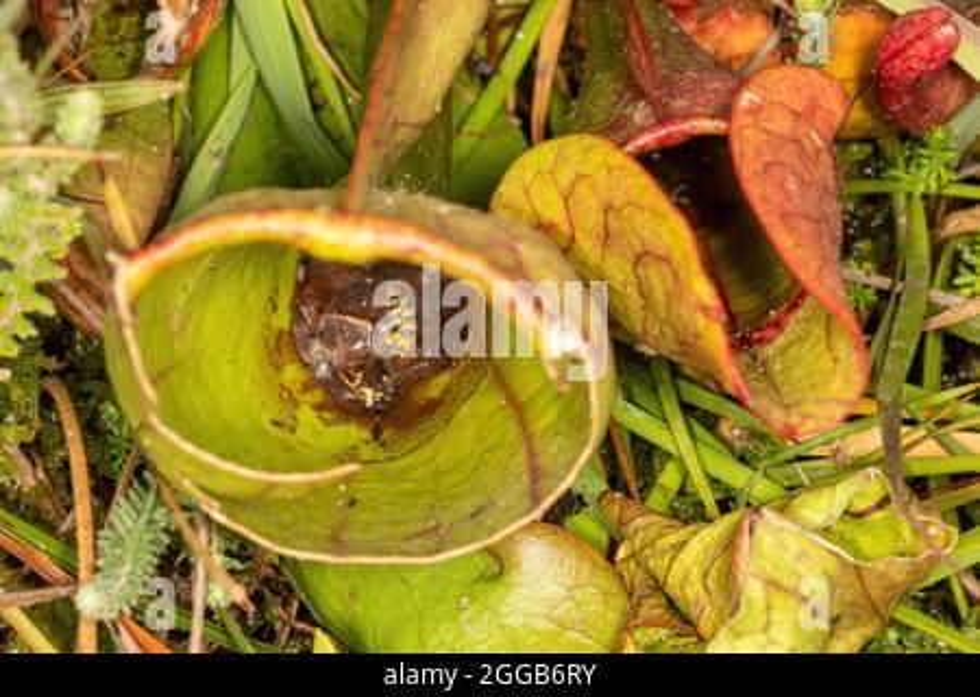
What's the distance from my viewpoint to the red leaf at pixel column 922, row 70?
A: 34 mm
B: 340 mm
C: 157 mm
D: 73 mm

C

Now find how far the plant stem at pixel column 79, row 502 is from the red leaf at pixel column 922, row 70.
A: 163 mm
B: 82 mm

B

